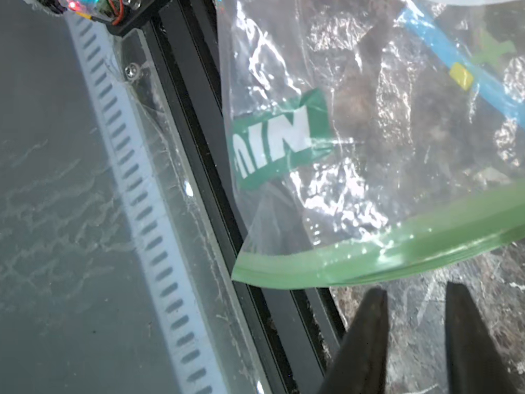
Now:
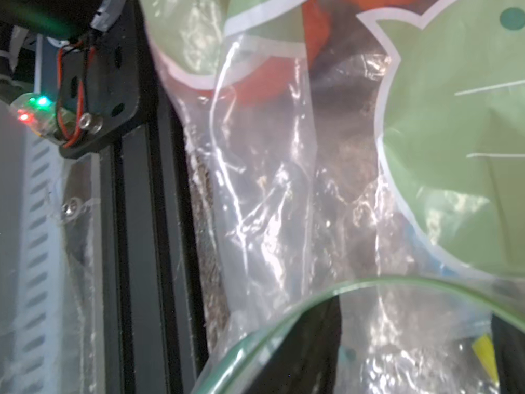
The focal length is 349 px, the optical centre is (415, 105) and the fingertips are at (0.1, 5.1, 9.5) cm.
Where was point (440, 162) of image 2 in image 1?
out of view
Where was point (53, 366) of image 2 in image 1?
[151, 178]
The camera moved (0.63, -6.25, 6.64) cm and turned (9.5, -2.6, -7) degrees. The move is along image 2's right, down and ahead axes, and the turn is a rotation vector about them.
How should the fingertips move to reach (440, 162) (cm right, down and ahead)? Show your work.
Same point in image 1: out of view, so can't triangulate
Depth by eye ≈ 10.1 cm
Right of the camera ≈ 0.7 cm
Down from the camera ≈ 1.5 cm
From the fingertips = (right, down, depth) − fingertips = (0.7, 1.5, 10.1) − (0.1, 5.1, 9.5) = (0.6, -3.6, 0.6) cm
Between the fingers? no
